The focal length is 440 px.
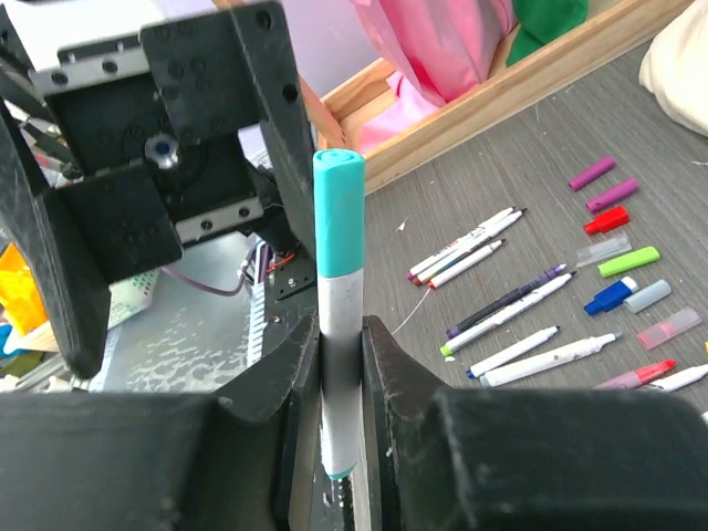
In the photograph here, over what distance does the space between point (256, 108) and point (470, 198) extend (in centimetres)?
33.9

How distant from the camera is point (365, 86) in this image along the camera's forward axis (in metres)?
0.717

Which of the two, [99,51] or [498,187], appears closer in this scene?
[99,51]

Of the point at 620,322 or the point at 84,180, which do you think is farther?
the point at 620,322

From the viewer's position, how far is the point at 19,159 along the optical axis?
0.155 m

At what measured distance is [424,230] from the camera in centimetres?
50.3

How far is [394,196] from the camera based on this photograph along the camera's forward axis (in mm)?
569

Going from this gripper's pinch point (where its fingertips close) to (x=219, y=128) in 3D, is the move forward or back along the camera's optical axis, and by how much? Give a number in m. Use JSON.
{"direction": "forward", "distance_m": 0.050}

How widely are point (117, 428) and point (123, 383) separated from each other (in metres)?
0.762

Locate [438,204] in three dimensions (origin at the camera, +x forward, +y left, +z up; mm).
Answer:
(514, -107, 78)

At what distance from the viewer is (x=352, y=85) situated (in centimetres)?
71.8

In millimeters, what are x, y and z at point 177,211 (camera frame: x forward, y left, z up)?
(218, 86, 29)

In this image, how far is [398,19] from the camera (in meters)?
0.460

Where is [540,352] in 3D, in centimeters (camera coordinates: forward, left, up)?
(35.2, -15.7, -6.7)

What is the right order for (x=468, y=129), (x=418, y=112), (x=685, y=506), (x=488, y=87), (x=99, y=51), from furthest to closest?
(x=418, y=112) > (x=468, y=129) > (x=488, y=87) > (x=99, y=51) > (x=685, y=506)

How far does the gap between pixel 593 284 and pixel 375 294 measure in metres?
0.219

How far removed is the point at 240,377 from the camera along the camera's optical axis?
89 mm

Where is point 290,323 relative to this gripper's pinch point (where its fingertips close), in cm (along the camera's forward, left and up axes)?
(39.4, 7.0, -4.8)

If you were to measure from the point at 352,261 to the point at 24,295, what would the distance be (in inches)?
35.40

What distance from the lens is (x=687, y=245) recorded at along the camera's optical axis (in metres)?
0.333

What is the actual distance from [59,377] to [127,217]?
807mm

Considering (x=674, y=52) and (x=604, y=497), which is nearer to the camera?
(x=604, y=497)

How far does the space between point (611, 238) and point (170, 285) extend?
686mm

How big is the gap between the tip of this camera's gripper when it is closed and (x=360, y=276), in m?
0.037

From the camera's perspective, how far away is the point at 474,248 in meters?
0.443

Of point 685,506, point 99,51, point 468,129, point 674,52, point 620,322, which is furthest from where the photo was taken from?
point 468,129

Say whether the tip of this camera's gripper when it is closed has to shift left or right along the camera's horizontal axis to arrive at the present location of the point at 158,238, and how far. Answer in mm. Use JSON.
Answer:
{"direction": "left", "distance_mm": 88}
